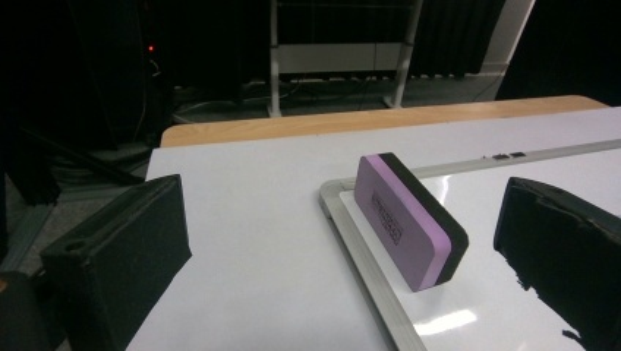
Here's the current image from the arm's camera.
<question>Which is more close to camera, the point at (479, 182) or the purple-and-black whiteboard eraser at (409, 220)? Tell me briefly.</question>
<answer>I'd say the purple-and-black whiteboard eraser at (409, 220).</answer>
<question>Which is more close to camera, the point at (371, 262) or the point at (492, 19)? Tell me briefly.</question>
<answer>I'd say the point at (371, 262).</answer>
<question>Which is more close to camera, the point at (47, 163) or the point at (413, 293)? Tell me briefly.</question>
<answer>I'd say the point at (413, 293).</answer>
